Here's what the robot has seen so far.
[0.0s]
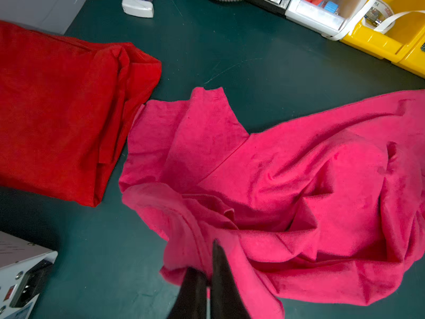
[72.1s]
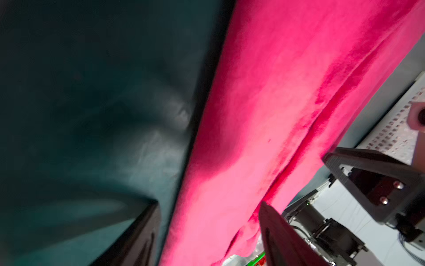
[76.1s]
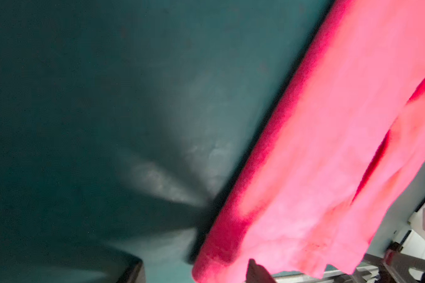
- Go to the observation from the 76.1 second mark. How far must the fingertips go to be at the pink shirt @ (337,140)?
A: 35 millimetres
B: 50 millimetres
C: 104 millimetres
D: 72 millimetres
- C: 104 millimetres
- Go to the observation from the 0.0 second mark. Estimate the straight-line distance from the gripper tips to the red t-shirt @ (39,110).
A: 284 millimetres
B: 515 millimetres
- A: 284 millimetres
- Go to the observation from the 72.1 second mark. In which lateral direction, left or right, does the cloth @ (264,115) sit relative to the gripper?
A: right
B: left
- A: right
